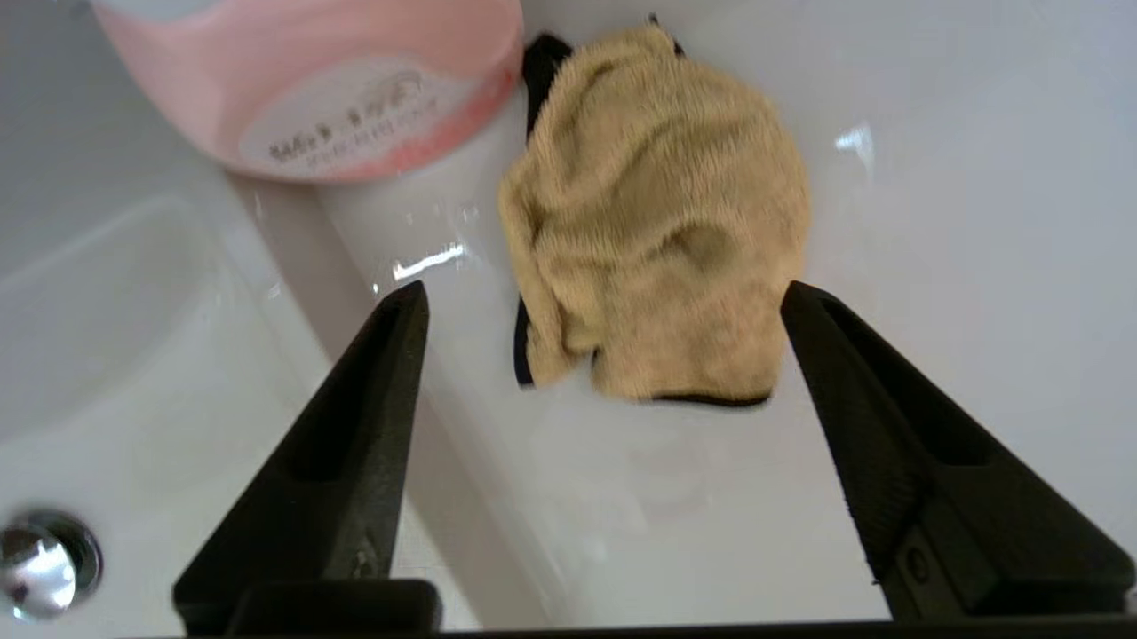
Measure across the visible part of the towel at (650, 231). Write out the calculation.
Physical size ≈ 13.9 cm
Edges: (626, 398), (676, 55)
Apparent size = √((676 - 626)² + (398 - 55)²) = 347 px
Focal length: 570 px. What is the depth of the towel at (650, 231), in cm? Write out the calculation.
Distance = focal length · physical size / apparent size = 570 · 13.9 / 347 = 22.8 cm
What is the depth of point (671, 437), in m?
0.271
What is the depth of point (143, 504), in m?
0.361
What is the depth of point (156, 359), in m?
0.307
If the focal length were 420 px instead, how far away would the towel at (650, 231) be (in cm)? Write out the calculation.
Distance = focal length · physical size / apparent size = 420 · 13.9 / 347 = 16.8 cm
